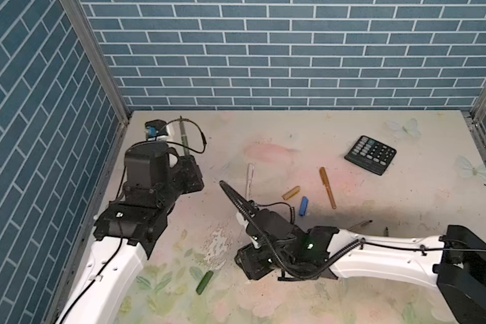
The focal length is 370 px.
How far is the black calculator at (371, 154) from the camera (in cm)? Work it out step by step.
Opposite edges: (353, 145), (389, 162)
Actual size ~ 11.6 cm
Size in pixels = sqrt((389 - 353)**2 + (162 - 145)**2) = 40 px
Depth = focal length * actual size / size in pixels = 370 * 11.6 / 40 = 107.3 cm
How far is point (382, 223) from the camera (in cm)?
99.4
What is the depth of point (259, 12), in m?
0.995
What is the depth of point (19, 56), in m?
0.786
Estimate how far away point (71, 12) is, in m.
0.958
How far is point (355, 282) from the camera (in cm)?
88.1
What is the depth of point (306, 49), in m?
1.077
